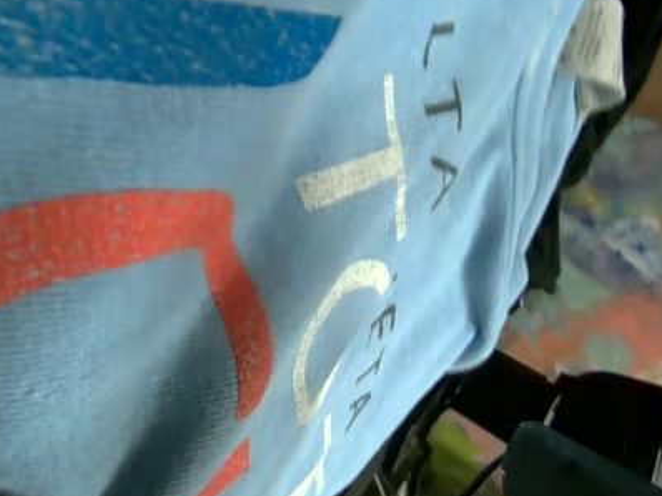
Q: How far must I translate sideways so my jaws align with the fabric @ (x=157, y=173)? (Unit: cm) Tell me briefly.
A: Just about 1.3cm left.
Q: How much reach is still needed along the approach axis to get level with the fabric @ (x=157, y=173)? (Unit: cm) Tell me briefly.
A: Roughly 0.6cm ahead of the tips.
Q: Which direction, up or down in its own view, must the hand go to point right at the fabric @ (x=157, y=173)? Tell me briefly.
A: It's up.
